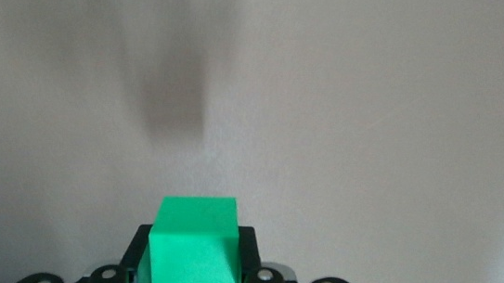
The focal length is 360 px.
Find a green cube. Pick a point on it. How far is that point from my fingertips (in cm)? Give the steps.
Where the fingertips would meet: pixel (196, 262), depth ≈ 16.4 cm
Green cube: pixel (194, 233), depth ≈ 13.0 cm
Ahead = object depth − fingertip depth = 13.0 − 16.4 = -3.4 cm
Right of the fingertips ≈ 0.1 cm
Down from the fingertips ≈ -2.3 cm
Straight-line distance = √(ahead² + right² + down²) = √((-3.4)² + 0.1² + (-2.3)²) = 4.1 cm
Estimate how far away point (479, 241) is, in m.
0.30
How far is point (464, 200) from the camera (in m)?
0.28
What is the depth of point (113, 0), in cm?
20.9
